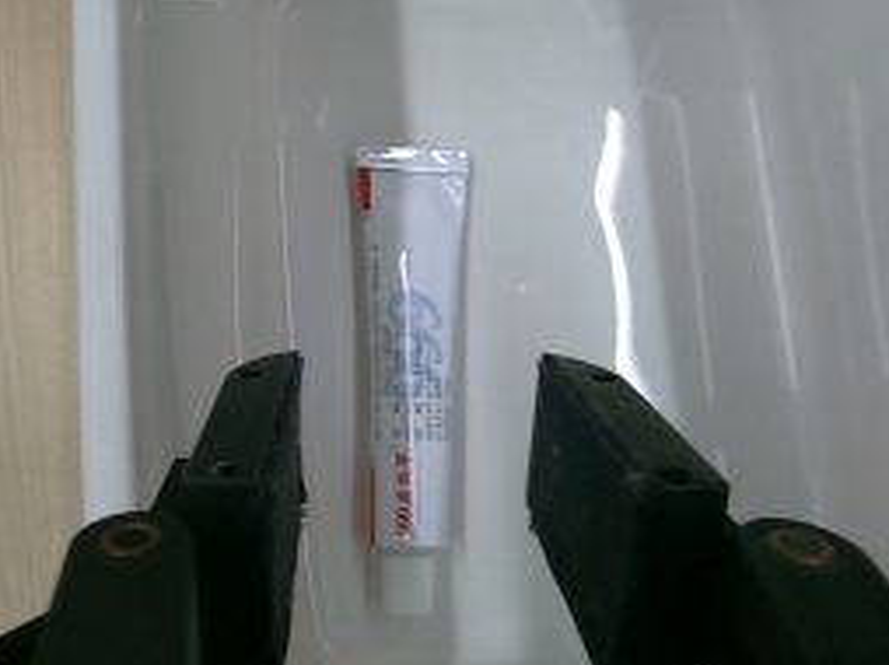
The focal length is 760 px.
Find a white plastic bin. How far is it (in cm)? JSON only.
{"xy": [740, 201], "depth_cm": 23.8}
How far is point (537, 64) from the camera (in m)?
0.246
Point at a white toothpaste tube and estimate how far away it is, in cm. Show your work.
Location: (411, 341)
Opposite edges: (413, 148), (413, 614)
Apparent span = 614 - 148 = 466 px
Real span ~ 14.0 cm
Depth = focal length * real span / apparent span = 760 * 14.0 / 466 = 22.8 cm
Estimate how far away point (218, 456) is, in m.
0.078
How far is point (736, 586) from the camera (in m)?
0.065
